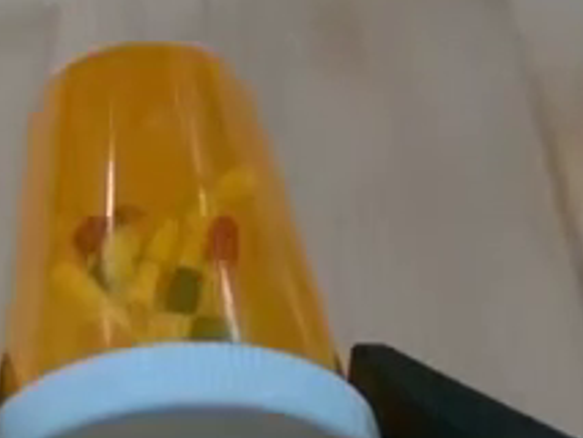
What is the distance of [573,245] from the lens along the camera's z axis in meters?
0.254

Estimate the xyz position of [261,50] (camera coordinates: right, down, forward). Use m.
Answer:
(-0.010, -0.050, 0.271)

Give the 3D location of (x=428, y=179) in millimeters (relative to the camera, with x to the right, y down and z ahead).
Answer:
(36, -11, 257)

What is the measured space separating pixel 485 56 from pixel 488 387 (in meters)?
0.104

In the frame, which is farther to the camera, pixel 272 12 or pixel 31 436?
pixel 272 12

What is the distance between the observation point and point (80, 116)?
119mm

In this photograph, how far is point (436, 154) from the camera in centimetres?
26.1

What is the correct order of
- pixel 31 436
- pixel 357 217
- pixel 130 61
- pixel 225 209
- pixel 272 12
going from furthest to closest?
pixel 272 12, pixel 357 217, pixel 130 61, pixel 225 209, pixel 31 436

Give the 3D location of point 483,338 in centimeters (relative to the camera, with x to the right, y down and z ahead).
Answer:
(4.6, 3.0, 23.5)

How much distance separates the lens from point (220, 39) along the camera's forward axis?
27.0 cm

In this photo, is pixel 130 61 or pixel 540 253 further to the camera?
pixel 540 253

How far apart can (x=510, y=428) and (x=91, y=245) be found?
4.7 centimetres

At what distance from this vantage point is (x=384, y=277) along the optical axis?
23.9 centimetres

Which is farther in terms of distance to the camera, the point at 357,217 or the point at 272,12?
the point at 272,12

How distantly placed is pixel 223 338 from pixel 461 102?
0.194 m

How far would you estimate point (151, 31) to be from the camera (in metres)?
0.268

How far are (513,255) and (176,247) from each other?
0.165m

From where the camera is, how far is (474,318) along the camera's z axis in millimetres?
238

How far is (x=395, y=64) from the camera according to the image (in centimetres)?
27.6

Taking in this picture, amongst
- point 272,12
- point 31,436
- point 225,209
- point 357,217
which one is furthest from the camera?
point 272,12

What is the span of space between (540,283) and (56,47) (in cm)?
14.9

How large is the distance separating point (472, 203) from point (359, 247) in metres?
0.035

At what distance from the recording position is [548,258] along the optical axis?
250 millimetres
